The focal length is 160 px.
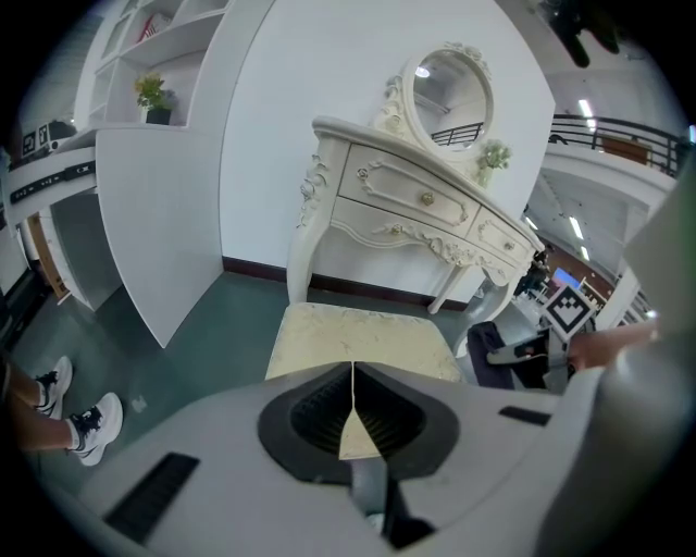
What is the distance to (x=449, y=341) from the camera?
98.9cm

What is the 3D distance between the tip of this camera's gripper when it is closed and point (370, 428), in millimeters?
50

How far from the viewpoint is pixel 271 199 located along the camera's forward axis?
2.363 ft

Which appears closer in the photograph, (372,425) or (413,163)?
(372,425)

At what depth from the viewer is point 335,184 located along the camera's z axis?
34.5 centimetres

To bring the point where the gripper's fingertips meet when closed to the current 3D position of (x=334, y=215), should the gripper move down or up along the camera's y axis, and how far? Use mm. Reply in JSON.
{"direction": "up", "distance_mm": 208}

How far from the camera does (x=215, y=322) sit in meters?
0.610

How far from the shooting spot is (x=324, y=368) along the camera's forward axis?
3.53 inches

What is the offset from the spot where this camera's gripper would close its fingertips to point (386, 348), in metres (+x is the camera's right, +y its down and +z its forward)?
(0.054, 0.065, 0.151)

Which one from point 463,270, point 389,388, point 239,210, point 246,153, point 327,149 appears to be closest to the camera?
point 389,388

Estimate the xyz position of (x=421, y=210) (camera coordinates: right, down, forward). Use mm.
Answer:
(179, -171, 375)

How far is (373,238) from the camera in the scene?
15.79 inches

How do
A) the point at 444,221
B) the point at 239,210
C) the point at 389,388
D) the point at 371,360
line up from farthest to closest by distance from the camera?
the point at 239,210
the point at 444,221
the point at 371,360
the point at 389,388

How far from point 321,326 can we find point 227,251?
914mm

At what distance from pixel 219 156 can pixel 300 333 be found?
918 millimetres

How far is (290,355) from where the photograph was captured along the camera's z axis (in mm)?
210

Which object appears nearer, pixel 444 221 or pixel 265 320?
pixel 444 221

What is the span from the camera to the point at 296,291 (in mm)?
477

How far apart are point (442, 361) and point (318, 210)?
41.6cm

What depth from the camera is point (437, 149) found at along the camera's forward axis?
0.604m

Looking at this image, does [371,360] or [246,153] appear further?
[246,153]

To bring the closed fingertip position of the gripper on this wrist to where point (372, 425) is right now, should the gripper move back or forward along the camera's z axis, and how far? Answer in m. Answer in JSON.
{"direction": "back", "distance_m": 0.031}

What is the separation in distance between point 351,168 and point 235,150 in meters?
0.694

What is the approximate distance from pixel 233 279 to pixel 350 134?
96.1 centimetres

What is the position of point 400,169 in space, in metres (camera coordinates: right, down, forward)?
(0.110, -0.239, 0.310)

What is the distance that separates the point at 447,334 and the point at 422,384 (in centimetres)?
122.2

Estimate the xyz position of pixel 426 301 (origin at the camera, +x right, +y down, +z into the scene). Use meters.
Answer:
(0.592, 0.181, 1.188)
